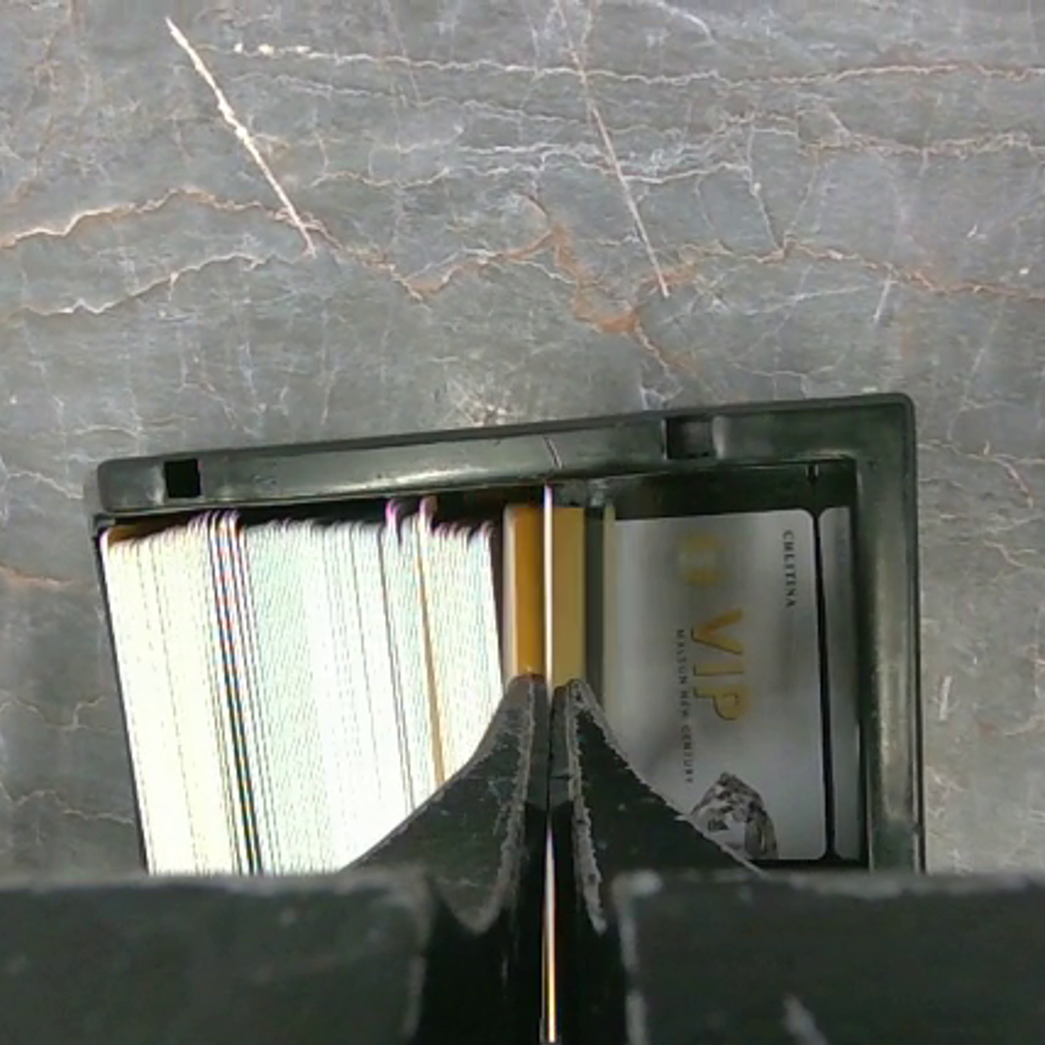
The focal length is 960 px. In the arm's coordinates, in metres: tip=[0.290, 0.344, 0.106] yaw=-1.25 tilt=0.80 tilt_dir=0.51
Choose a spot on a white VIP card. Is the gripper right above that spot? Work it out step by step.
White VIP card: at (709, 596)
Going straight down, the gripper lands at: (580, 667)
Error right in the image ≈ 0.024 m
Error up in the image ≈ 0.013 m
Image right, in the arm's axes = (cos(yaw), sin(yaw)) = (cos(-1.25), sin(-1.25)) = (0.315, -0.949)
Image up, in the arm's axes = (-sin(yaw), cos(yaw)) = (0.949, 0.315)
Move = error right × image right + error up × image up = 0.024 × (0.315, -0.949) + 0.013 × (0.949, 0.315) = (0.020, -0.019) m
Goal = tip + move = (0.290, 0.344) + (0.020, -0.019) = (0.310, 0.325) m
Length of the move = √(0.020² + (-0.019)²) = 0.028 m
Lined up (within 0.02 m)? 0.028 ≥ 0.02, so no
